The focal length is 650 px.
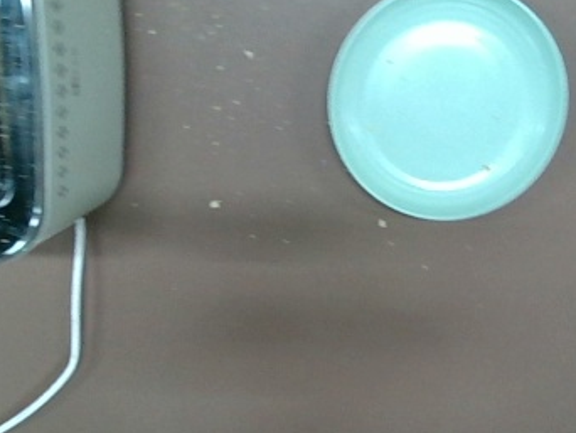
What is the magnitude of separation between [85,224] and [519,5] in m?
0.420

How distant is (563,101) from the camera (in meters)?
0.531

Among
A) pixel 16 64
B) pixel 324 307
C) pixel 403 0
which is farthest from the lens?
pixel 324 307

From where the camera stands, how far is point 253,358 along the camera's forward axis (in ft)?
2.062

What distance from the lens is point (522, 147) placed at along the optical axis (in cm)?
55.4

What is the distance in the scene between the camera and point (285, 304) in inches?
24.16

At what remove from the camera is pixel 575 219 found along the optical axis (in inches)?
22.69

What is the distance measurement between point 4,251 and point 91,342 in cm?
22.6

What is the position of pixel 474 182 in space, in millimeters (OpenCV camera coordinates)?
(165, -30, 567)

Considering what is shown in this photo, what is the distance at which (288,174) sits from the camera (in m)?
0.585

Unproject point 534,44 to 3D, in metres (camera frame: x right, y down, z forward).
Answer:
(0.205, -0.143, 0.528)

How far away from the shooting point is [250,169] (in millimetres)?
586

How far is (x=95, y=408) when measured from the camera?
2.143 feet

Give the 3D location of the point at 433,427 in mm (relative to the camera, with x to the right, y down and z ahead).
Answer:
(145, 210, 634)

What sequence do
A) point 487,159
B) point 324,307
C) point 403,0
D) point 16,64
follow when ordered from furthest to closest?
1. point 324,307
2. point 487,159
3. point 403,0
4. point 16,64

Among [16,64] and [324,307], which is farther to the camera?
[324,307]

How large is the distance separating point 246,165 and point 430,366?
259 mm

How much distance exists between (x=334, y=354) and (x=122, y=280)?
0.211 meters

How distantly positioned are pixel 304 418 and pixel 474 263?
226 mm

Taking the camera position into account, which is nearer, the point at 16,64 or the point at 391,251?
the point at 16,64

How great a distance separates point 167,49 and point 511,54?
0.290m

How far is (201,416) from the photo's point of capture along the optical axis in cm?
64.8
